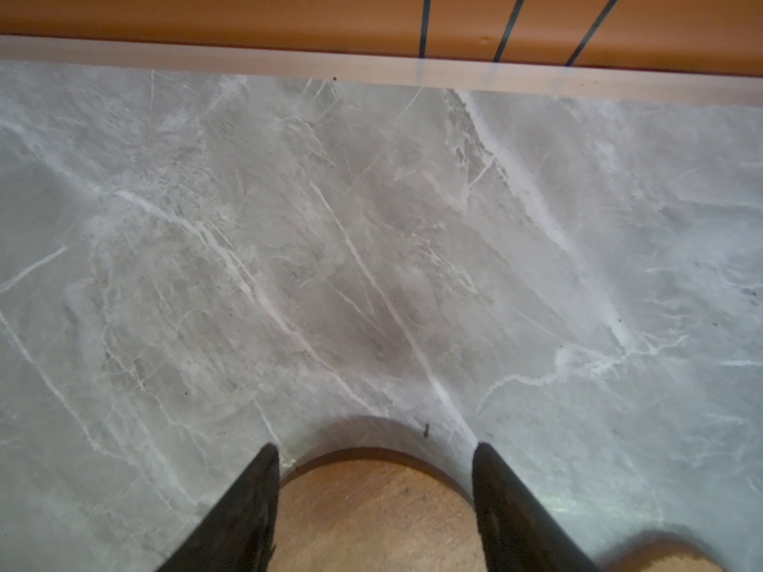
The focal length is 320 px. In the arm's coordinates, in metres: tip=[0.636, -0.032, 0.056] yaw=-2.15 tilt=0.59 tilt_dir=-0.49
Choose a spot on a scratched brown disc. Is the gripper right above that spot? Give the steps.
Scratched brown disc: pixel (370, 511)
Going straight down, the gripper lands at: (379, 426)
Error right in the image ≈ -0.003 m
Error up in the image ≈ -0.025 m
Image right, in the arm's axes = (cos(yaw), sin(yaw)) = (cos(-2.15), sin(-2.15)) = (-0.547, -0.837)
Image up, in the arm's axes = (-sin(yaw), cos(yaw)) = (0.837, -0.547)
Move = error right × image right + error up × image up = -0.003 × (-0.547, -0.837) + (-0.025) × (0.837, -0.547) = (-0.019, 0.016) m
Goal = tip + move = (0.636, -0.032) + (-0.019, 0.016) = (0.617, -0.016) m
Length of the move = √((-0.019)² + 0.016²) = 0.025 m
Lined up (within 0.02 m)? 0.025 ≥ 0.02, so no
